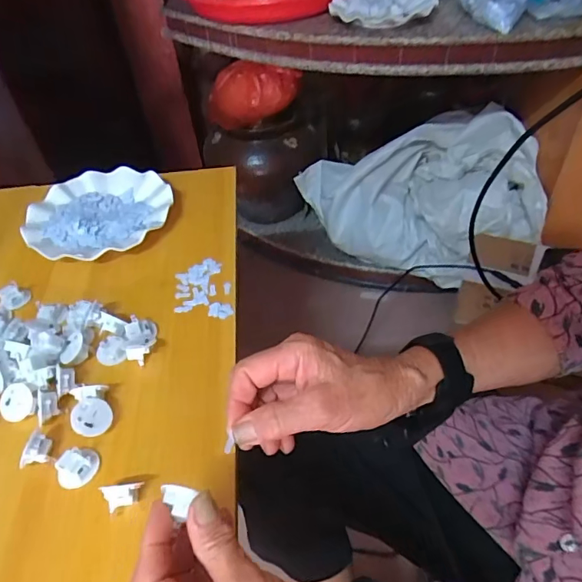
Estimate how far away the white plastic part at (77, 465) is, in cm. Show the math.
Edges: (54, 466), (100, 466)
Real span ≈ 3.7 cm
Apparent span = 100 − 54 = 46 px
Focal length ≈ 470 px
Distance from the camera = focal length × real span / apparent span = 470 × 3.7 / 46 = 37.8 cm
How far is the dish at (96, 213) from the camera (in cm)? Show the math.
Edges: (21, 236), (173, 191)
Real span ≈ 20.5 cm
Apparent span = √((173 − 21)² + (236 − 191)²) = 159 px
Distance from the camera = focal length × real span / apparent span = 470 × 20.5 / 159 = 60.6 cm
